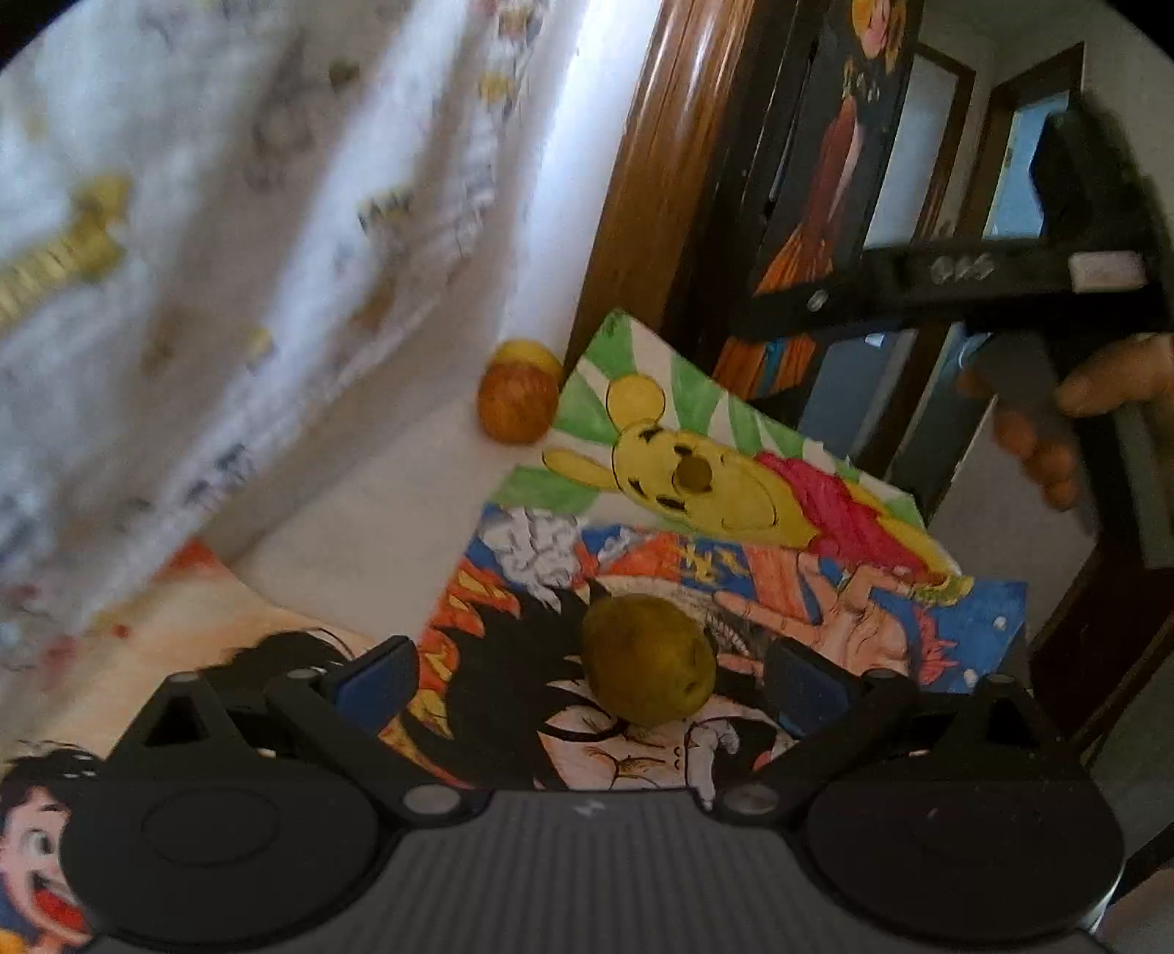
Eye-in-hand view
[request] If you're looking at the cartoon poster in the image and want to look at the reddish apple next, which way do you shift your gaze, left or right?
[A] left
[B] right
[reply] A
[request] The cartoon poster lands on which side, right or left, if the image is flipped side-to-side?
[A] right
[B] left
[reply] B
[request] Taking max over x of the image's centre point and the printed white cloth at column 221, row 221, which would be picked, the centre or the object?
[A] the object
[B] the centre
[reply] B
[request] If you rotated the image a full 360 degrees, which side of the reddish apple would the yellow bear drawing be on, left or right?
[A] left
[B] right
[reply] B
